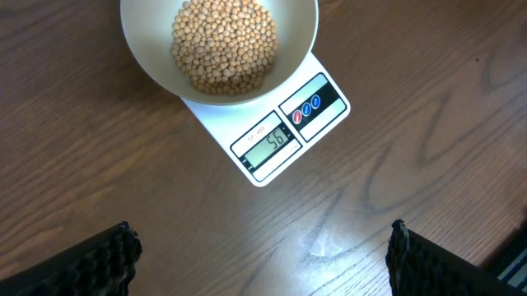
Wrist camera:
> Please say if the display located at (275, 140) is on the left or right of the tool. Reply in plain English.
Compared with the jaws, the display located at (275, 140) is off to the right.
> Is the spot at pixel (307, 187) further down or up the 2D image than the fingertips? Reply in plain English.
In the 2D image, the spot at pixel (307, 187) appears further up.
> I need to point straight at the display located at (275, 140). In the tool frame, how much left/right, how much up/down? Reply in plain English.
The alignment correction needed for the display located at (275, 140) in the tool frame is 1.2 centimetres right and 5.6 centimetres down.
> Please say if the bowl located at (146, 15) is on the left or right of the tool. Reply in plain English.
Compared with the jaws, the bowl located at (146, 15) is off to the left.
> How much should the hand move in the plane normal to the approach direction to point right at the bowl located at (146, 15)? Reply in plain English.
Aligning the claw with the bowl located at (146, 15) in the gripper's frame takes 11.1 centimetres left and 7.5 centimetres up.
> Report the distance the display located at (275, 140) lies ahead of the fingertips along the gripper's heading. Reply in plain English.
Only counting the approach direction, the display located at (275, 140) is forward of the fingertip plane by 21.3 centimetres.
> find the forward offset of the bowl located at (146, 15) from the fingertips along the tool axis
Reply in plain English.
For the fingertips to be even with the bowl located at (146, 15), the arm must advance 20.7 centimetres.
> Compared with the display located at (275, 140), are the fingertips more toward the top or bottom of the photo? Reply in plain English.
The fingertips are closer to the bottom edge than the display located at (275, 140).
